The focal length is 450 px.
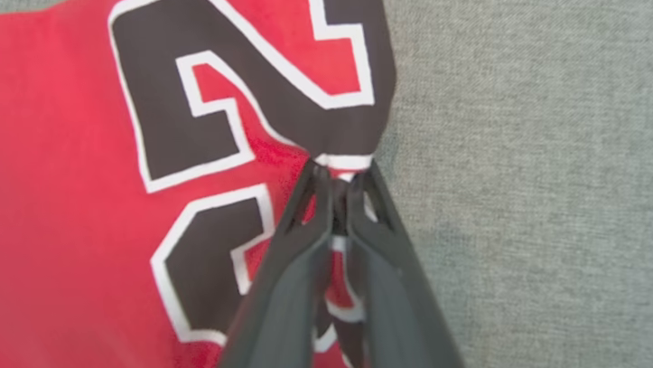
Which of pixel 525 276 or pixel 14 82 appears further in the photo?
pixel 525 276

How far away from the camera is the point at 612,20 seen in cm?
15.0

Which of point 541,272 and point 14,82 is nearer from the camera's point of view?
point 14,82

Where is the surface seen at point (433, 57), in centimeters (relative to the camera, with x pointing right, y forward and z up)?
(3.8, 15.4, 4.5)

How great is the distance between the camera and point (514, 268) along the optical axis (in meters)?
0.151

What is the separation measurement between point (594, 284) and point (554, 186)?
0.033 m

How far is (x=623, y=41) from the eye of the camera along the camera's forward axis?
0.491 ft

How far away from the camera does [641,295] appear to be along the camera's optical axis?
0.149 meters

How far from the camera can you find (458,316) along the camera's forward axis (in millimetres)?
153

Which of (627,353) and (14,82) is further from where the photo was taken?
(627,353)

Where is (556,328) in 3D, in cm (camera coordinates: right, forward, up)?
(7.4, 15.1, -4.6)

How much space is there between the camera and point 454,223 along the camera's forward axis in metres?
0.153

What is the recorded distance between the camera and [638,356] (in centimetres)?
14.9

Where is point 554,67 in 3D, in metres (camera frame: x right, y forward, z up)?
(0.079, 0.151, 0.040)

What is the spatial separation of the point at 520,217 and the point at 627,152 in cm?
4.2

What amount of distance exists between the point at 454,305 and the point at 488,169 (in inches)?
1.82

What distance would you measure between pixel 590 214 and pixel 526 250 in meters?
0.024

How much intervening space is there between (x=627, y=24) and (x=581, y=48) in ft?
0.061

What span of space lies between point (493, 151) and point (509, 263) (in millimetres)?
37

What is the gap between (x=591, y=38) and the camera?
0.150 meters

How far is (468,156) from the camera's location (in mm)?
153
